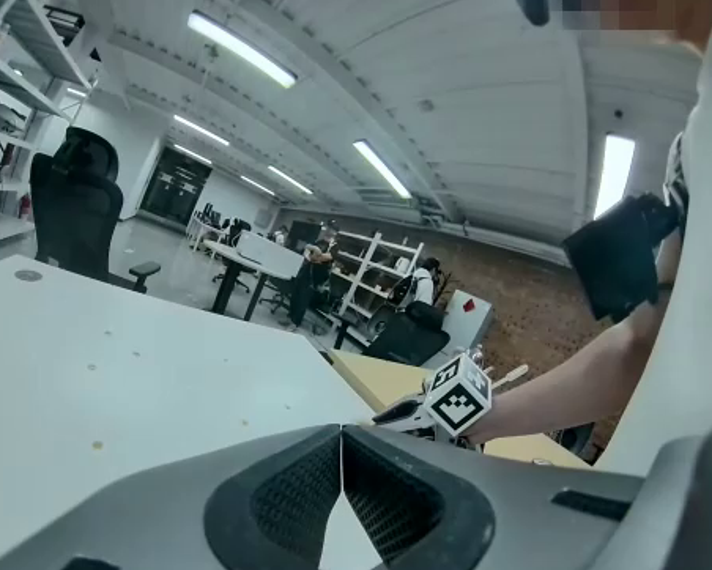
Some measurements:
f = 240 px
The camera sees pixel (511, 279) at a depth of 127 inches.
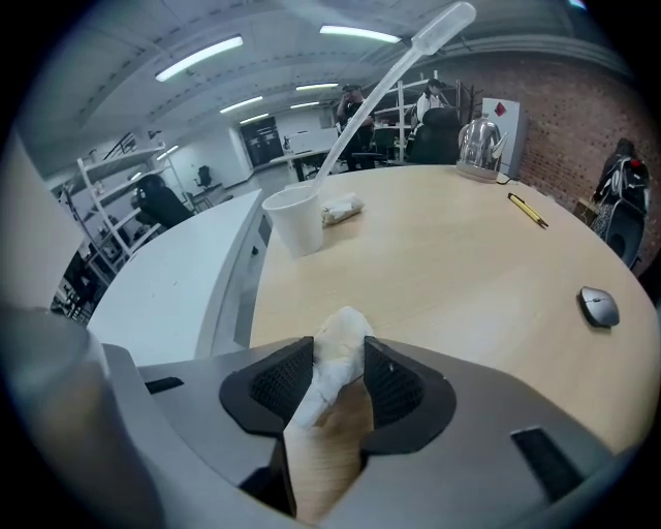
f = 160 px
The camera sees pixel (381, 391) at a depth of 3 inches.
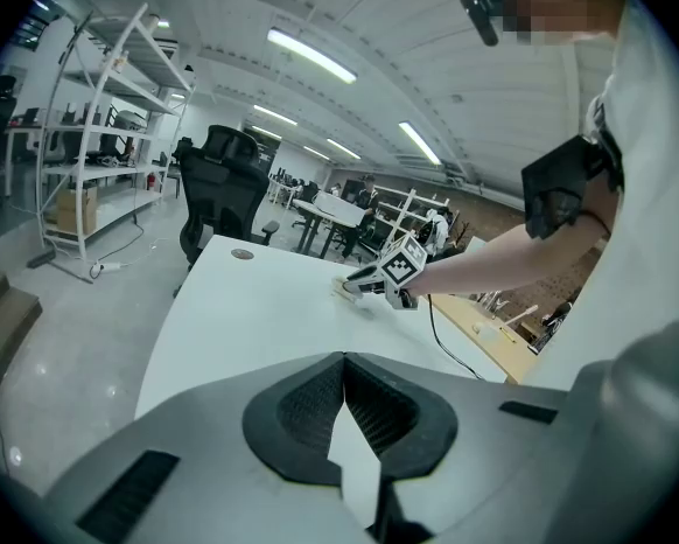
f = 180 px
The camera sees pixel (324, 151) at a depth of 198 inches.
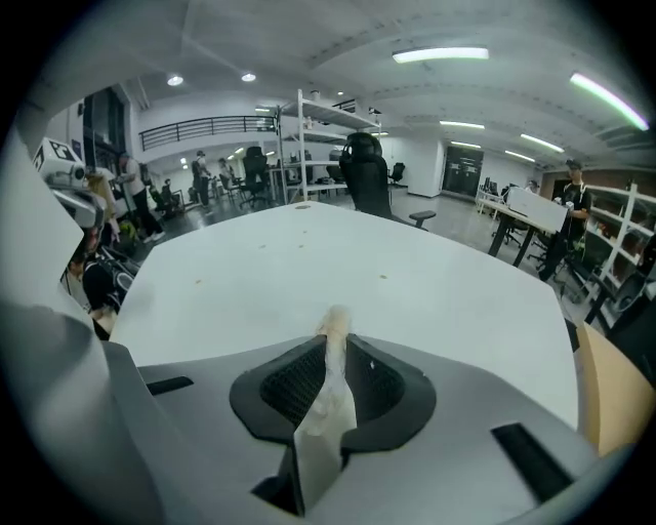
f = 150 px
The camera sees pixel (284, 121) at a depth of 72 inches.
